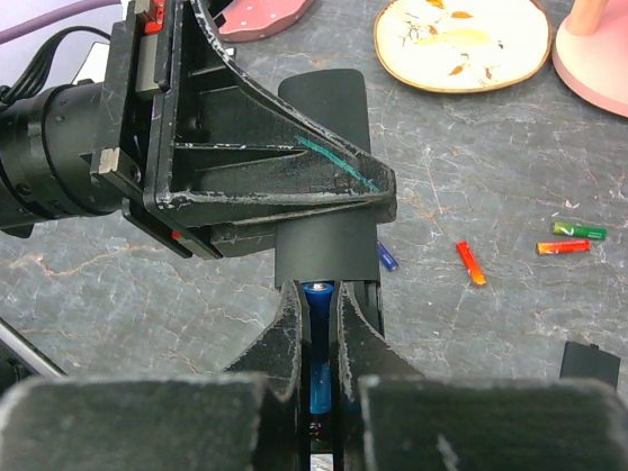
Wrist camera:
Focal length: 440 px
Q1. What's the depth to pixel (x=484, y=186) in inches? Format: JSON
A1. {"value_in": 16.7}

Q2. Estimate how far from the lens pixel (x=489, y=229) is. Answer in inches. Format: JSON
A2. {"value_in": 15.8}

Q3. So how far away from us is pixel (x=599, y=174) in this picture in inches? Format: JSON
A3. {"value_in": 16.2}

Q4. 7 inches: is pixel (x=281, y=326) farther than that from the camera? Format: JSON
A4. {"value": false}

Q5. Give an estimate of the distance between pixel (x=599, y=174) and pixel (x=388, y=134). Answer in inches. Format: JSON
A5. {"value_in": 8.2}

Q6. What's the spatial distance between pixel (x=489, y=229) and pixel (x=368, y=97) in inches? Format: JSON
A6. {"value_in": 8.3}

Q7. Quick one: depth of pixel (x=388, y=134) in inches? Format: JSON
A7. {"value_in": 18.7}

